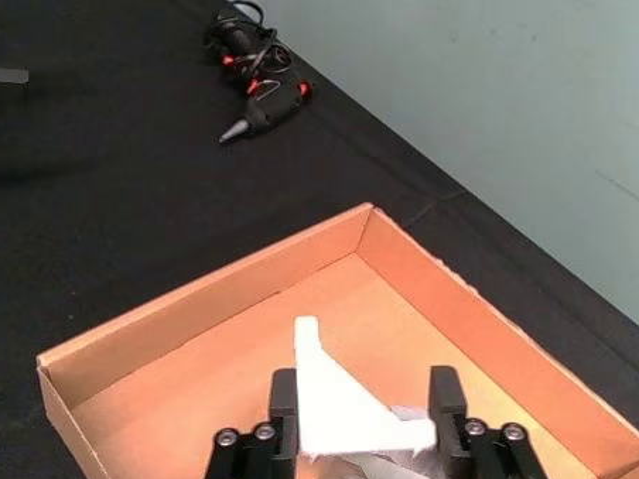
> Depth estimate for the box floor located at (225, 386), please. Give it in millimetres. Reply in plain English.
Approximately 275 mm.
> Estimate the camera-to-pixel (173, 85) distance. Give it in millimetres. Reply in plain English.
It's about 456 mm away.
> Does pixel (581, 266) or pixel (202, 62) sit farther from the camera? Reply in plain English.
pixel (581, 266)
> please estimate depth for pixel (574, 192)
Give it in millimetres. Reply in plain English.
About 672 mm from the camera.
